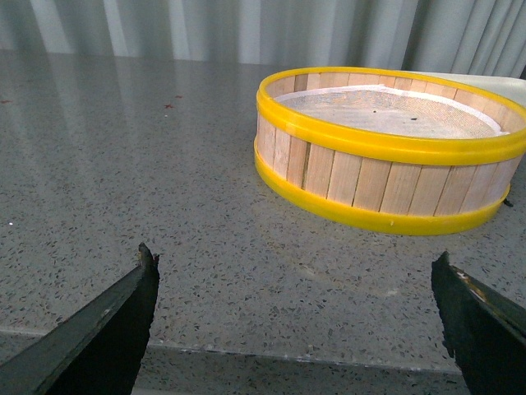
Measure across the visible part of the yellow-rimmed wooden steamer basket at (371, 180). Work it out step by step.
Actual span ≈ 18.8 cm
Edges: (255, 138), (518, 163)
Span in pixels = √((518 − 255)² + (163 − 138)²) = 264 px
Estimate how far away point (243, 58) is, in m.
0.721
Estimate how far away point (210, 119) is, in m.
0.401
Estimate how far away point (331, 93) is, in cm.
37.6
